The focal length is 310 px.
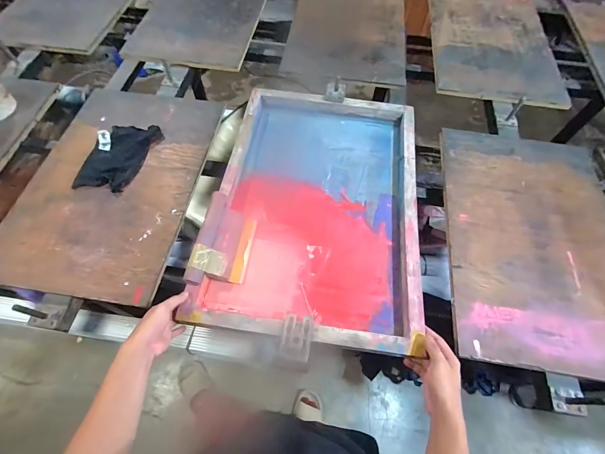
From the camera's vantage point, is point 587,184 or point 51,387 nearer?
point 587,184

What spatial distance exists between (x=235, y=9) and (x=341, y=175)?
0.86 meters

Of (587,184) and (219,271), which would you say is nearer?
(219,271)

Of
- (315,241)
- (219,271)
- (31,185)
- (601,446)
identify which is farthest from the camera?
(601,446)

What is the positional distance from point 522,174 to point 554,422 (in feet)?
4.06

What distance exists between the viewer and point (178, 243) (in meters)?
1.00

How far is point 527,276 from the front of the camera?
27.21 inches

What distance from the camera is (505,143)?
87.4 cm

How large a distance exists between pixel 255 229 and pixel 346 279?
228mm

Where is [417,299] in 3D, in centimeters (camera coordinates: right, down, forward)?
(22.0, 13.9, 59.3)

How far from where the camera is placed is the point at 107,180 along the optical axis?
2.531ft

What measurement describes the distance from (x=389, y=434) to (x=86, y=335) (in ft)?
4.56

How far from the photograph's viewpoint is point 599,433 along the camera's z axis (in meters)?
1.35

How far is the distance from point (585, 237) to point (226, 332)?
4.337ft

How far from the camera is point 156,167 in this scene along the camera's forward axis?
806mm

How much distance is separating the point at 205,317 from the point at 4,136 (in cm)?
80.0

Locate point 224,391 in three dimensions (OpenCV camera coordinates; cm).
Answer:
(-35.7, 74.8, 141.4)

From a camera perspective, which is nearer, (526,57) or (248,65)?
(526,57)

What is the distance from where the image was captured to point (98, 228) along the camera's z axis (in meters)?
0.72

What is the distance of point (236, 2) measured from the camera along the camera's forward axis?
120.6 cm

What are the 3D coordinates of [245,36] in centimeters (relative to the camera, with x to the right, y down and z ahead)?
(-20.4, -67.4, 110.0)

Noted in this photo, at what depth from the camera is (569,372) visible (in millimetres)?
591

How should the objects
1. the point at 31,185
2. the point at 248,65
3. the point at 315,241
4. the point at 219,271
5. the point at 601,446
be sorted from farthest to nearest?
the point at 248,65 > the point at 601,446 > the point at 31,185 > the point at 315,241 > the point at 219,271
